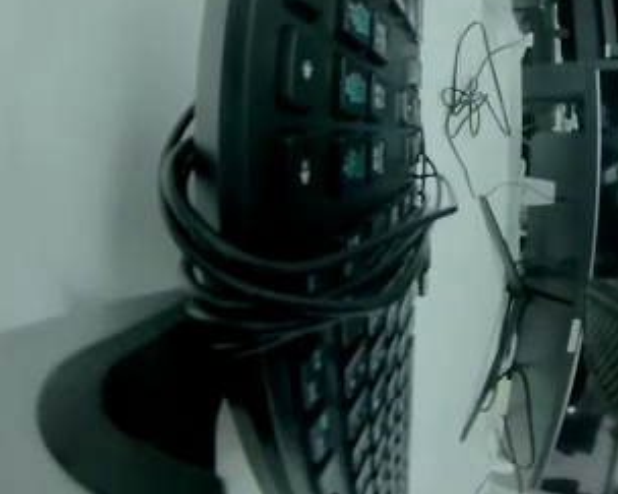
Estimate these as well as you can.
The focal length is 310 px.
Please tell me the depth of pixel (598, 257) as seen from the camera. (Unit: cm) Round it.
26 cm
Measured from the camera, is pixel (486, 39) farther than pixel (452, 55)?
yep
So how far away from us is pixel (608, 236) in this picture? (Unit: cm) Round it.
24 cm
